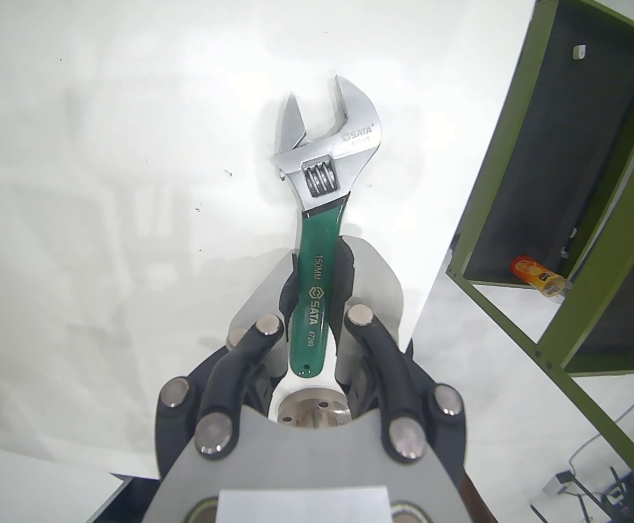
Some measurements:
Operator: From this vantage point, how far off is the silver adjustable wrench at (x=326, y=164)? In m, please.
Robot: 0.098 metres from the camera.
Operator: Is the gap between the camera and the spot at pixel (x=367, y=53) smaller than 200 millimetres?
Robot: Yes.
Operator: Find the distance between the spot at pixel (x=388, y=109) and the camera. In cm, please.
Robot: That's 9.6 centimetres.
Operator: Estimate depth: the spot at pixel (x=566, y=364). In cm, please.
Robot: About 38.8 centimetres.
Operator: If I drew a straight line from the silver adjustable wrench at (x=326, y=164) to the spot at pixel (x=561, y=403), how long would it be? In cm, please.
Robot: I'd say 193.8 centimetres.
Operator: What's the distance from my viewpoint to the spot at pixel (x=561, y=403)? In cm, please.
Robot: It's roughly 126.7 centimetres from the lens.
